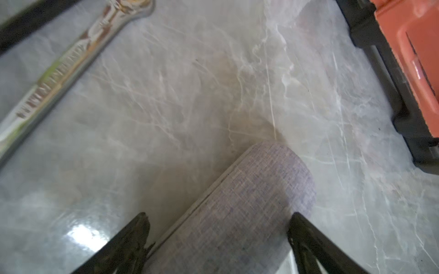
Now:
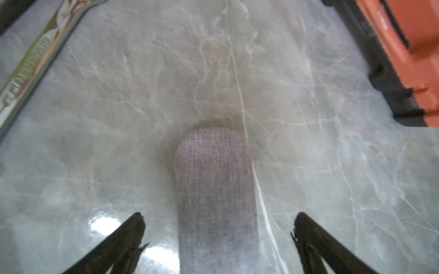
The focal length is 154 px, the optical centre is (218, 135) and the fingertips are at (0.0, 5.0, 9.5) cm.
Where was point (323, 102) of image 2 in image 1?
[351, 141]
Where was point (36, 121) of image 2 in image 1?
[53, 139]
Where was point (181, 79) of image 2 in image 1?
[216, 105]
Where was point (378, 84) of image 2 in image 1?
[402, 129]
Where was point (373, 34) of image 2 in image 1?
[405, 81]
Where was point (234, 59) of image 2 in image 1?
[271, 89]
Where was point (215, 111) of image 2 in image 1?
[248, 142]
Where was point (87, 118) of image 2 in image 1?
[112, 139]
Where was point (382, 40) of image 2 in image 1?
[413, 88]
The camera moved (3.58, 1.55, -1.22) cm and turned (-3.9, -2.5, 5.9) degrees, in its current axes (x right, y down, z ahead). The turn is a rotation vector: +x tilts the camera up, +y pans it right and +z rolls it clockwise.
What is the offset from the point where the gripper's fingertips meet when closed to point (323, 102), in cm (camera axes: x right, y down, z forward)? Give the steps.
Same point in image 1: (351, 141)
Lens distortion: small
Corrected for the turn = (351, 141) rotated by (3.9, 2.5, -5.9) degrees = (363, 116)
Shift in x = 363 - 323 = 40 px
Pixels from centre = 363 - 218 = 145 px
Depth = (focal length · move right - pixels from centre · move ahead) / shift = (154 · 3.58 - 145 · (-1.22)) / 40 = (551.32 - (-176.9)) / 40 = 728.22 / 40 = 18.2 cm
Right of the camera ≈ 12.5 cm
Down from the camera ≈ -3.7 cm
From the fingertips = (right, down, depth) - fingertips = (12.5, -3.7, 18.2) - (0.0, 5.0, 9.5) = (12.5, -8.7, 8.7) cm
Would the fingertips close on that exact spot? no
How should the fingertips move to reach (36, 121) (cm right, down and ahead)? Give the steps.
Same point in image 1: (53, 139)
Lens distortion: small
Corrected for the turn = (53, 139) rotated by (3.9, 2.5, -5.9) degrees = (68, 144)
Shift in x = 68 - 36 = 32 px
Pixels from centre = 68 - 218 = -150 px
Depth = (focal length · move right - pixels from centre · move ahead) / shift = (154 · 3.58 - (-150) · (-1.22)) / 32 = (551.32 - 183) / 32 = 368.32 / 32 = 11.5 cm
Right of the camera = (x - centre x) · depth / focal length = (36 - 218) · 11.5 / 154 = -13.6 cm
Down from the camera = (y - centre y) · depth / focal length = (121 - 135) · 11.5 / 154 = -1.0 cm
From the fingertips = (right, down, depth) - fingertips = (-13.6, -1.0, 11.5) - (0.0, 5.0, 9.5) = (-13.6, -6.0, 2.0) cm
Would the fingertips close on that exact spot? no
